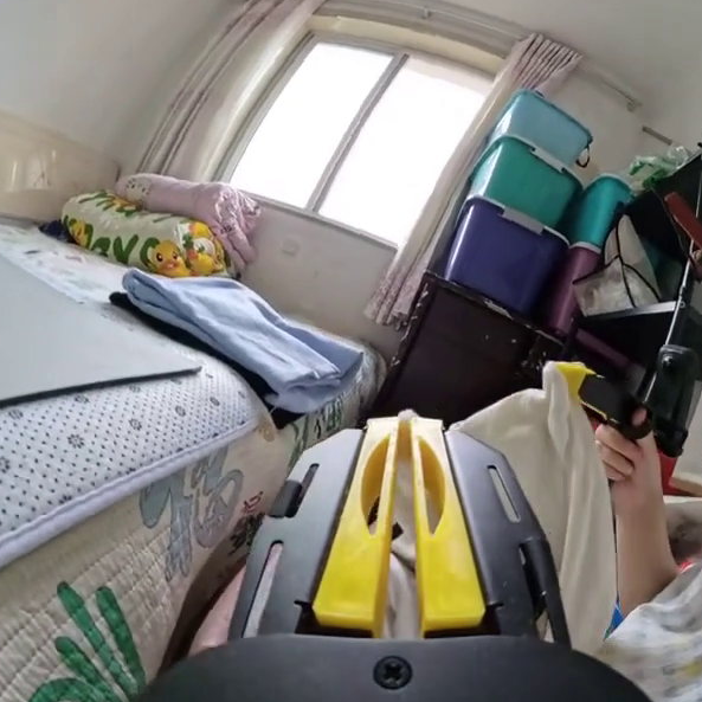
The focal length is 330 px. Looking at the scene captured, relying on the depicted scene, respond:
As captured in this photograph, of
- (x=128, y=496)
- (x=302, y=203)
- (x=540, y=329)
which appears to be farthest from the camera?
(x=302, y=203)

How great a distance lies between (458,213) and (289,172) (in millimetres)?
1690

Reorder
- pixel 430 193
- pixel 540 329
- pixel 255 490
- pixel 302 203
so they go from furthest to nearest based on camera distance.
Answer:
pixel 302 203 → pixel 430 193 → pixel 540 329 → pixel 255 490

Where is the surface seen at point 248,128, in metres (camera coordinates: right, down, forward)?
(-1.079, -2.247, 2.930)

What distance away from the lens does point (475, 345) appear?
159.4cm

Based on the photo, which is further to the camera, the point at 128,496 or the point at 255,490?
the point at 255,490

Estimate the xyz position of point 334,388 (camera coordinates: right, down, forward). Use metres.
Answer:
(-0.046, 0.103, 0.915)

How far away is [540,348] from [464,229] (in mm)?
740

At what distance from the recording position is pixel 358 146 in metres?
2.776

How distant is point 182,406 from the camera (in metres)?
0.451

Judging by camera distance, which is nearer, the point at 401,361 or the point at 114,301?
the point at 114,301

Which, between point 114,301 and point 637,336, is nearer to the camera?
point 114,301

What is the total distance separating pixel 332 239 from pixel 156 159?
1.957 metres

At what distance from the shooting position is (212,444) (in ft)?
1.507

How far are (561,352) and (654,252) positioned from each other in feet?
2.575

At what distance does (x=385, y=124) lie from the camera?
2.723 m

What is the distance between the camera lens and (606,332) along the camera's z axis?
1235 millimetres

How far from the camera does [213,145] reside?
2.668m

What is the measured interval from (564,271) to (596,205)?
452 millimetres

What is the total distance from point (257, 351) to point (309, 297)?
1.932 meters

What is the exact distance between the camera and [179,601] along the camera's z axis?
31.4cm

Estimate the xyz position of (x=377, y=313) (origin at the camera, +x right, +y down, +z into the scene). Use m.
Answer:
(0.177, -0.264, 2.302)

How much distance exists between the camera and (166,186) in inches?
82.22
